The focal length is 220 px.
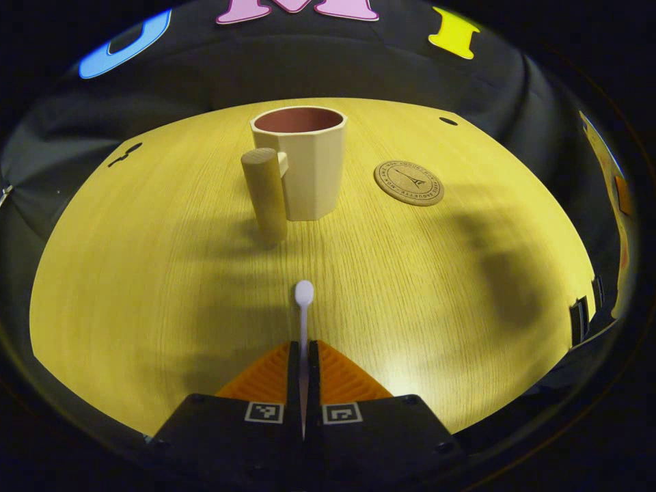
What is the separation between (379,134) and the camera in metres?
0.322

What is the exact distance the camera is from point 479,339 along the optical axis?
0.454 ft

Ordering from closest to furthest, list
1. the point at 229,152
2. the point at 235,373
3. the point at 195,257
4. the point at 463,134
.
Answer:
1. the point at 235,373
2. the point at 195,257
3. the point at 229,152
4. the point at 463,134

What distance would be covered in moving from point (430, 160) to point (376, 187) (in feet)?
0.448

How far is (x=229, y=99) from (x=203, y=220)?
18.40 inches

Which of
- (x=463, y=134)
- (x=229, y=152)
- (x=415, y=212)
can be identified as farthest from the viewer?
(x=463, y=134)

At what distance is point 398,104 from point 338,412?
0.679m

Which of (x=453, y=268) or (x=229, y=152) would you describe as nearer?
(x=453, y=268)

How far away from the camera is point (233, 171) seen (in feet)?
0.822

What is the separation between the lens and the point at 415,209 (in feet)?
0.726

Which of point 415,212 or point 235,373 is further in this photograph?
point 415,212

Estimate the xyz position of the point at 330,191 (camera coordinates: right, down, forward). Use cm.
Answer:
(0.3, -5.3, 18.4)

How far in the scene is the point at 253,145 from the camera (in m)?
0.290

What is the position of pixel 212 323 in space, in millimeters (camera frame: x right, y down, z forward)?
(-89, 69, 144)

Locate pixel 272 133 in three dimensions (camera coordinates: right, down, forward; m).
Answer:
(-0.034, -0.083, 0.121)

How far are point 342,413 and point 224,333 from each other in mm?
118

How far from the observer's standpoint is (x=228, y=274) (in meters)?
0.169

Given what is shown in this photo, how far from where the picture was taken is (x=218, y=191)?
22.7 cm

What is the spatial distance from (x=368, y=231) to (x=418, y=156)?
0.193m

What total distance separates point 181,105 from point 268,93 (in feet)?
0.788

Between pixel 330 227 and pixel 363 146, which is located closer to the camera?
pixel 330 227

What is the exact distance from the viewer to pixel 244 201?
218 millimetres

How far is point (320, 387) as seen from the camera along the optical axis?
8.4 cm
